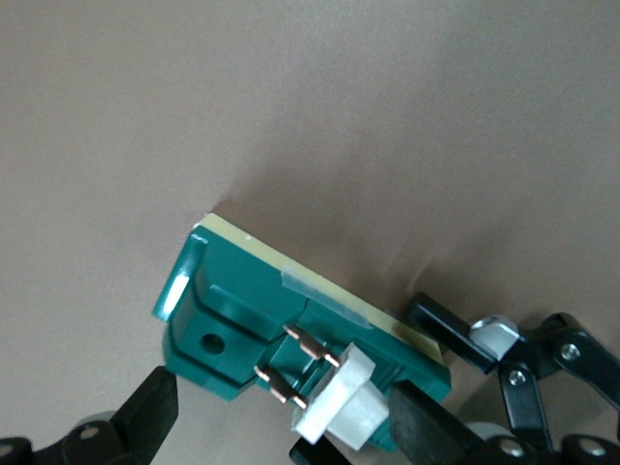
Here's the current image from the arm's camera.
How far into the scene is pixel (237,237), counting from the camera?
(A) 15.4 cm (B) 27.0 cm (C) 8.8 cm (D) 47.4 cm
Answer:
A
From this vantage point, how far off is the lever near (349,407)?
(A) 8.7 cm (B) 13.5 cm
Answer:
B
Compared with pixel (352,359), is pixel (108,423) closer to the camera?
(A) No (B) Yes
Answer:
B
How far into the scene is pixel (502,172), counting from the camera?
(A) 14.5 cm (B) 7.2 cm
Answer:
A
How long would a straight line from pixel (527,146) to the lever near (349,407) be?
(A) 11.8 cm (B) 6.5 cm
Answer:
A
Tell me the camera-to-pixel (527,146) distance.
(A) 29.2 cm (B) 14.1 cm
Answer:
B
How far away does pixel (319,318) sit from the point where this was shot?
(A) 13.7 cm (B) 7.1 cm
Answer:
A
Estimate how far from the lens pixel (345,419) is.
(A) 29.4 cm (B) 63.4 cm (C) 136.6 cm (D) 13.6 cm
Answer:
D
